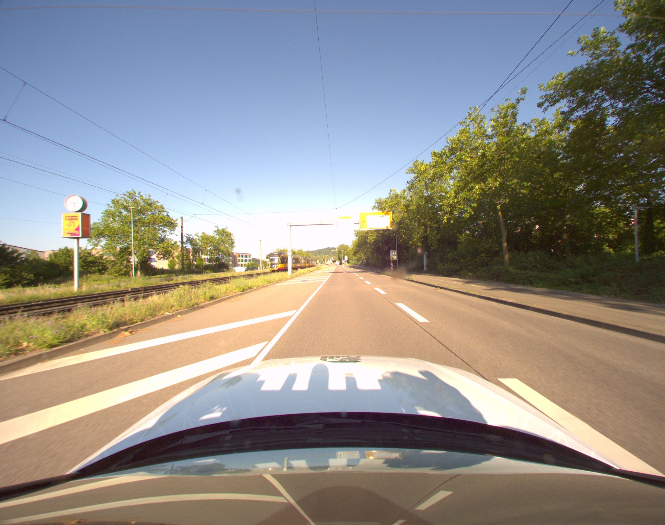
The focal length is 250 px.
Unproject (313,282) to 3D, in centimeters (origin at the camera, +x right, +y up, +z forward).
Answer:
(-187, -167, 1999)

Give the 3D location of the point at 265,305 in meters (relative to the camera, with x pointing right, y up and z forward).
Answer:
(-2.59, -1.59, 8.98)

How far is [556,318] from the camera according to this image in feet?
21.0

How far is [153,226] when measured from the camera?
39.6 metres

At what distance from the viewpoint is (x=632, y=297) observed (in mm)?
8215

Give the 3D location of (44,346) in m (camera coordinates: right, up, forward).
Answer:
(-4.86, -1.41, 4.13)

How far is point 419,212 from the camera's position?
2510 centimetres

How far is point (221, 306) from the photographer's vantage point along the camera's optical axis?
28.8 feet

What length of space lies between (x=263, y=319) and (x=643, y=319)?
9.04m

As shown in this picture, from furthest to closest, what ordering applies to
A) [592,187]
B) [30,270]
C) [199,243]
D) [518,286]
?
1. [199,243]
2. [30,270]
3. [592,187]
4. [518,286]

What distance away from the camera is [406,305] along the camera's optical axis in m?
8.51

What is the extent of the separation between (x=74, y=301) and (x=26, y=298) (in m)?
1.48

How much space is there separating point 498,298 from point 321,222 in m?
21.9

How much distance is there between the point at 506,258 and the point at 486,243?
5.68m

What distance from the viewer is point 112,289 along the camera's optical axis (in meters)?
15.0

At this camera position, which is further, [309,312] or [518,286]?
[518,286]

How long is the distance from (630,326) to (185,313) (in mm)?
10979

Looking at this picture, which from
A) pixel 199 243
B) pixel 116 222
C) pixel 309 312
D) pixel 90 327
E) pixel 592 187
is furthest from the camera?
pixel 199 243

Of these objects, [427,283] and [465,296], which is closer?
[465,296]

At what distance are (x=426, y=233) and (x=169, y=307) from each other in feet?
71.0

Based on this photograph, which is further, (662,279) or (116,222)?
(116,222)

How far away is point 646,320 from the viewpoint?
5.50m

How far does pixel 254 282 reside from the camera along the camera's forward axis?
15128 mm
